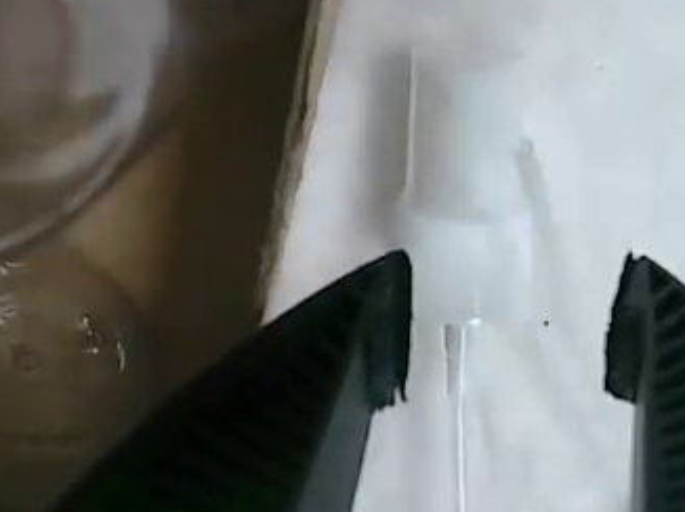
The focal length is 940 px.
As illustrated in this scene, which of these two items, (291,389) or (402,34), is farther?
(402,34)

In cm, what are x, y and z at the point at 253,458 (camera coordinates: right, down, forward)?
(-0.9, 2.1, 10.0)

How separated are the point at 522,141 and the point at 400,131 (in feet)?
0.069

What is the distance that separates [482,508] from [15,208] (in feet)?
0.337

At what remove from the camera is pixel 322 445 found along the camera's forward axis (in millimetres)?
104

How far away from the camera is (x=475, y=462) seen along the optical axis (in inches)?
7.25

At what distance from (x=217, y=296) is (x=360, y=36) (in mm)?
54

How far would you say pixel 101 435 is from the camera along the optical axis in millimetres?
190

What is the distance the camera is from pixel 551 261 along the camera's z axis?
0.547 ft

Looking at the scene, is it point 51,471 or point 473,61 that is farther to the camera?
point 51,471

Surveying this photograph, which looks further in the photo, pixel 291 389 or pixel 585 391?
pixel 585 391

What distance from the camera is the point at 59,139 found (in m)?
0.168

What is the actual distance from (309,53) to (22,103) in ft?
0.160

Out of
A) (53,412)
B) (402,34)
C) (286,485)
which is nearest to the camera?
(286,485)

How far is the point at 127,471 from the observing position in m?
0.100

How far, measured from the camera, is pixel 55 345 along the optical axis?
18.4 cm

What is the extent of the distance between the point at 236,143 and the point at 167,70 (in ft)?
0.054

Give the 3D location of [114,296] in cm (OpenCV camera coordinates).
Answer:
(-4.1, 0.7, 17.9)

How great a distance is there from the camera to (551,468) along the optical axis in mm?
183

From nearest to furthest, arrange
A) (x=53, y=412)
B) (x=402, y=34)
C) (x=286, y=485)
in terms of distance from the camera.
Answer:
(x=286, y=485) → (x=402, y=34) → (x=53, y=412)

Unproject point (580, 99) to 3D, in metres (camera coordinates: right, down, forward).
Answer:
(0.040, -0.026, 0.155)

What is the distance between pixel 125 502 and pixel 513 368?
95 millimetres

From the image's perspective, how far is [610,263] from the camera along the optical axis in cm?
16.6
